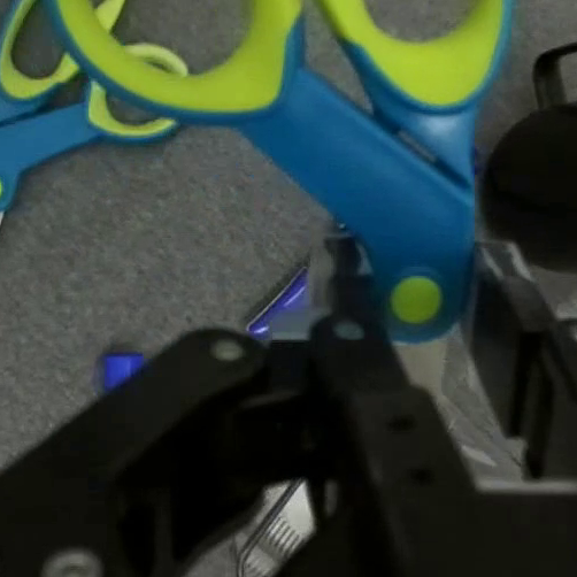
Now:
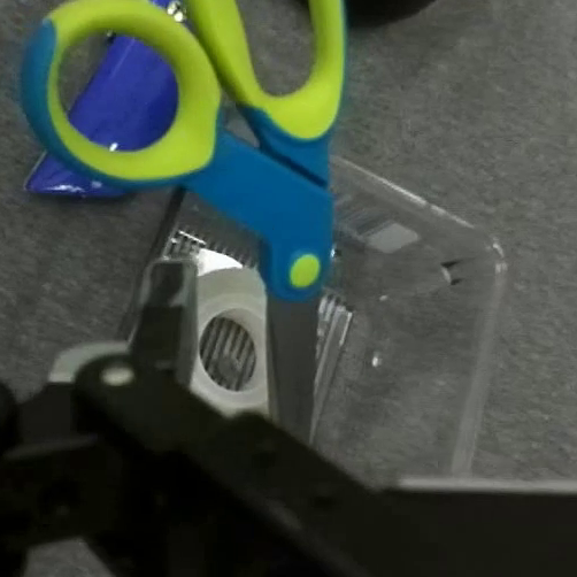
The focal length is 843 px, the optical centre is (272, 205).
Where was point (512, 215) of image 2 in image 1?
out of view
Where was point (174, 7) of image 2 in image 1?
hidden
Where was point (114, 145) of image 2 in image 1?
hidden
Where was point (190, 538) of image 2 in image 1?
on the gripper
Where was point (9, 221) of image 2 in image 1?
hidden
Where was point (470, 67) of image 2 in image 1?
out of view
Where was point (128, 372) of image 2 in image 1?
on the gripper
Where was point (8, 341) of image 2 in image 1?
hidden
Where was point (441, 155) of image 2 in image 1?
hidden
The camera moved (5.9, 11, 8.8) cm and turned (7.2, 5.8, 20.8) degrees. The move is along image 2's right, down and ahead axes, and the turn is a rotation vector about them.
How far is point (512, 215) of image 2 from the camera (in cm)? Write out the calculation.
Match in image 1: out of view, so can't triangulate
Depth by eye ≈ 34.8 cm
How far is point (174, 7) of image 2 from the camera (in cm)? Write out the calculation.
Match in image 1: hidden, so can't triangulate
Depth by eye ≈ 29.1 cm
